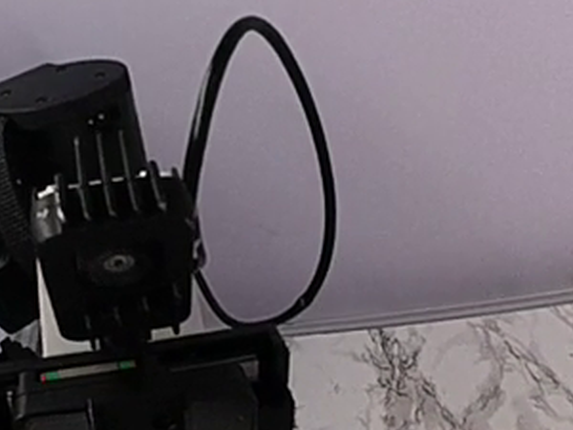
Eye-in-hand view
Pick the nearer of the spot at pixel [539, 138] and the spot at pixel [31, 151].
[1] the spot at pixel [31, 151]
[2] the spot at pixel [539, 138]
1
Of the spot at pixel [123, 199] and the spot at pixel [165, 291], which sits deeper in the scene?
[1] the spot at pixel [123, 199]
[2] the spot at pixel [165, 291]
2
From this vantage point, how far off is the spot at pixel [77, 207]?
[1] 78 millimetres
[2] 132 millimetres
2
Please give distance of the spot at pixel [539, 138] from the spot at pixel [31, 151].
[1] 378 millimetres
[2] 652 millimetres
2
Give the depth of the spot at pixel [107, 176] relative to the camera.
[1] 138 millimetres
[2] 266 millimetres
1
